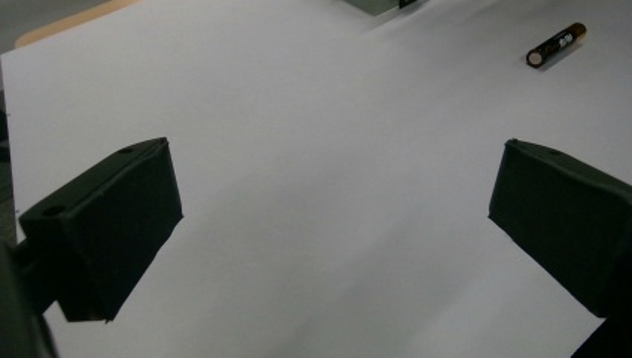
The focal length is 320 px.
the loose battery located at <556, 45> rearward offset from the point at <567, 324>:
3.9 inches
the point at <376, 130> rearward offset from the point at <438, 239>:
2.0 inches
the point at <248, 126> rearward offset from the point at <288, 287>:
2.9 inches
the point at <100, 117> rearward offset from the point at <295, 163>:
2.0 inches
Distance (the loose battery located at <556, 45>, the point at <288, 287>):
10.3 inches
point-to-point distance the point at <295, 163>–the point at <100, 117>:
7.0 inches
